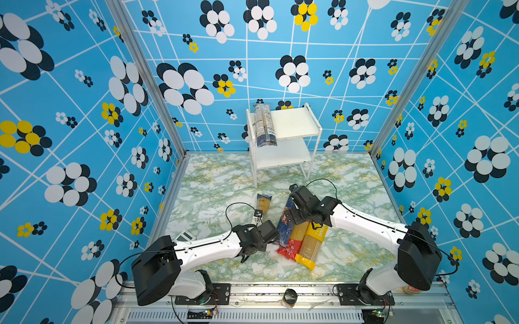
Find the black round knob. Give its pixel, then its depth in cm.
(289, 296), 65.7 cm
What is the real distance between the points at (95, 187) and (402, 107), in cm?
132.4
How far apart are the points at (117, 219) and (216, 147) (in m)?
0.653
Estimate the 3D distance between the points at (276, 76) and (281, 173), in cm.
50.2
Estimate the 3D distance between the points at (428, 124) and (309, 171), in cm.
54.3
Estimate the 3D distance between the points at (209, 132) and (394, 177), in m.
1.055
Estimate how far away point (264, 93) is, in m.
0.972
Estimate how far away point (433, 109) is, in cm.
81.9
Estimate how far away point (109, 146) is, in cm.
70.0
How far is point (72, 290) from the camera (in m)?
0.578
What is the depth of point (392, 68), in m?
0.872
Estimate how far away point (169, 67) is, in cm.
88.3
